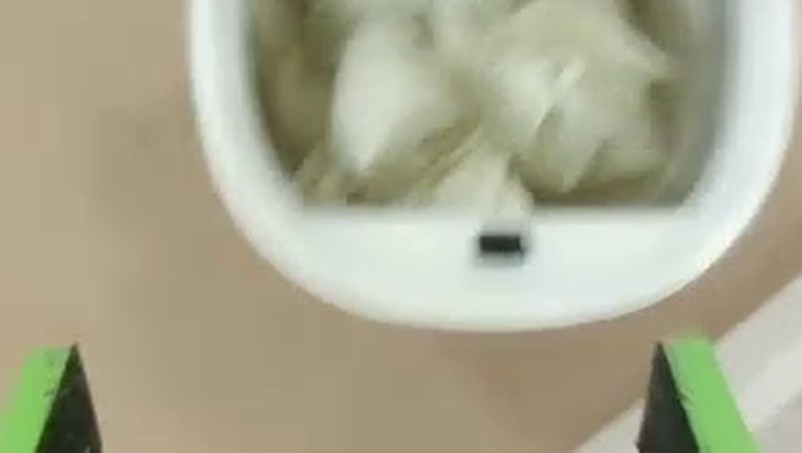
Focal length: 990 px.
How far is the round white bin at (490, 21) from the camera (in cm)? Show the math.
Actual size ≈ 13.5 cm
Endpoints: (191, 26), (801, 17)
Apparent size = √((801 − 191)² + (26 − 17)²) = 610 px
Distance = focal length × actual size / apparent size = 990 × 13.5 / 610 = 21.9 cm
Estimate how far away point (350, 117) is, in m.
0.240
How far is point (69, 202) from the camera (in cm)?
33.9
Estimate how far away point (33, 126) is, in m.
0.337
